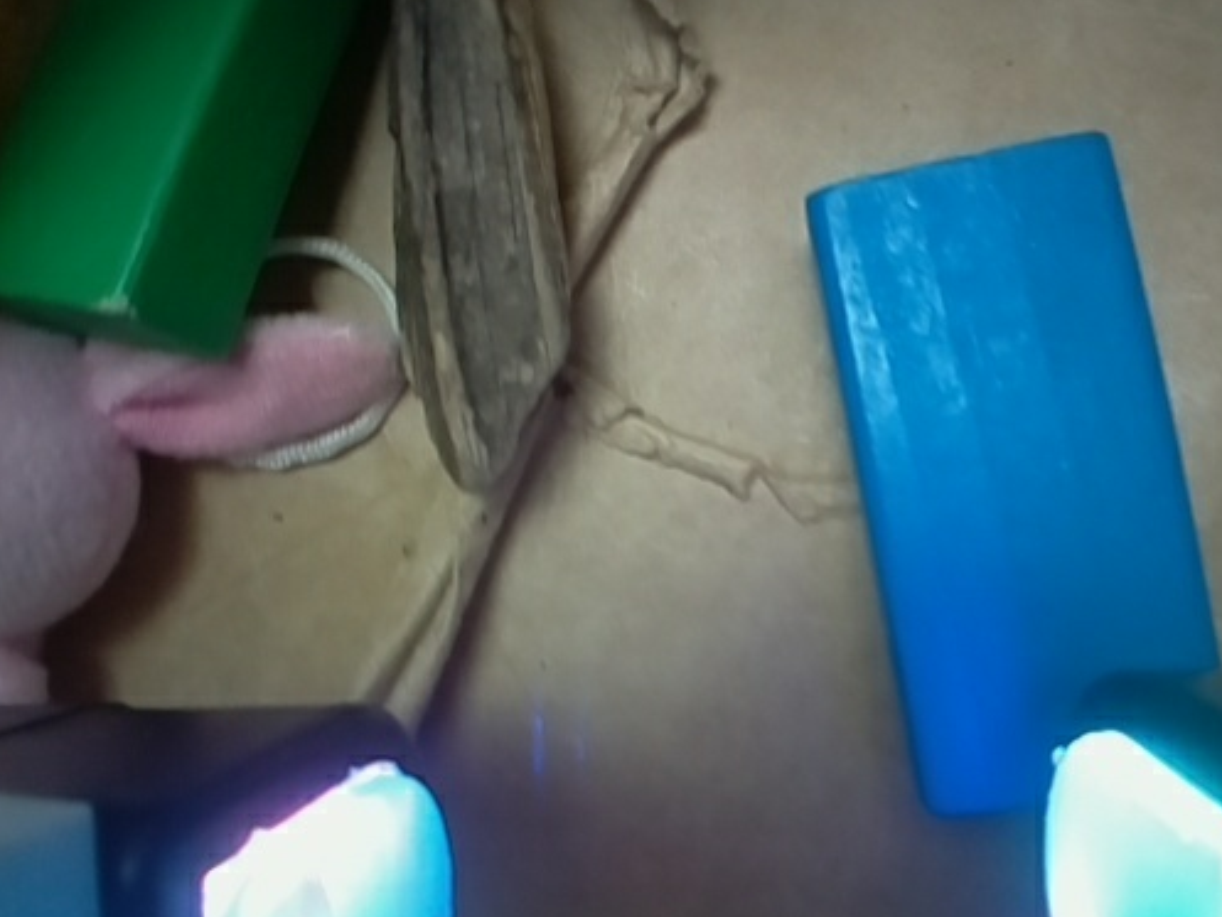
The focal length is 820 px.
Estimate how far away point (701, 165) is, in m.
0.093
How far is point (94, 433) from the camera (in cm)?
8.4
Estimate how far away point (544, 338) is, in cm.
7.9
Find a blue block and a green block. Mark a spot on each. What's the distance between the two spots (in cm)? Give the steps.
Blue block: at (989, 318), depth ≈ 7.4 cm
Green block: at (136, 188), depth ≈ 7.5 cm
Gap across the image ≈ 8.3 cm
Depth gap = 7.5 − 7.4 = 0.1 cm
Distance = √(gap across the image² + depth gap²) = √(8.3² + 0.1²) = 8.3 cm
